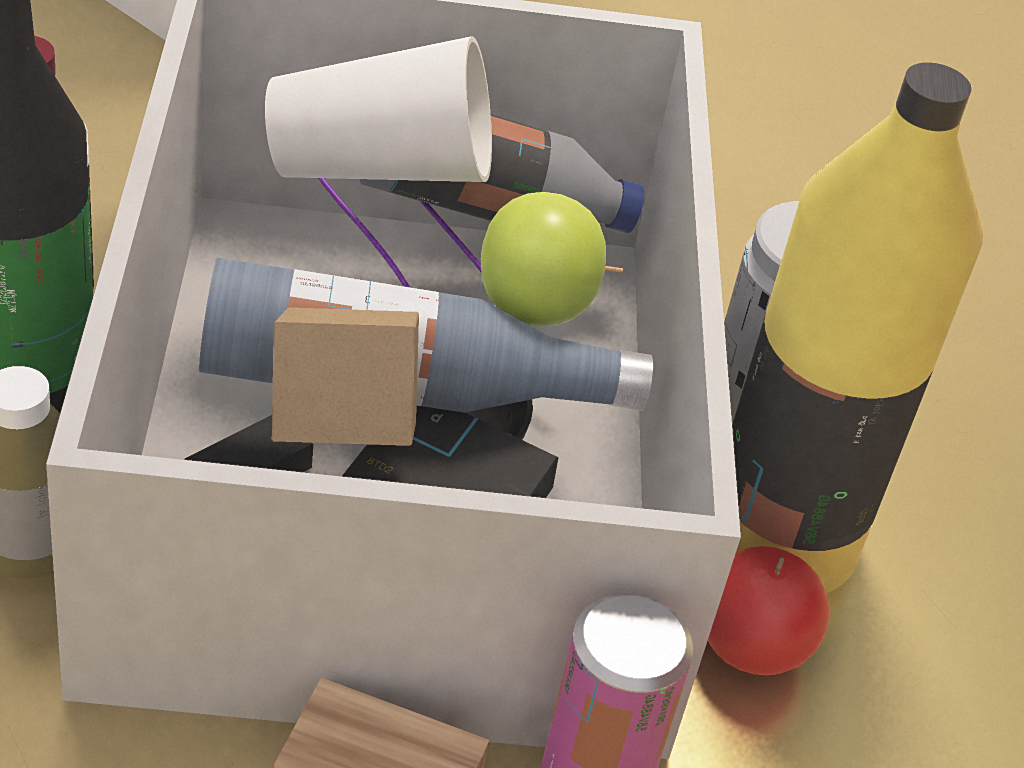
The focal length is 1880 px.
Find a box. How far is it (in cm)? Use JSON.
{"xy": [345, 376], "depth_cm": 88.9}
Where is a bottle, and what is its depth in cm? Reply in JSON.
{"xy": [856, 328], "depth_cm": 88.6}
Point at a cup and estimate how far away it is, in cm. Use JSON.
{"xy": [385, 117], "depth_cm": 98.4}
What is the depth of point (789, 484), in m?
0.965
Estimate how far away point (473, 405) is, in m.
0.970
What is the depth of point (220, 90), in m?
1.136
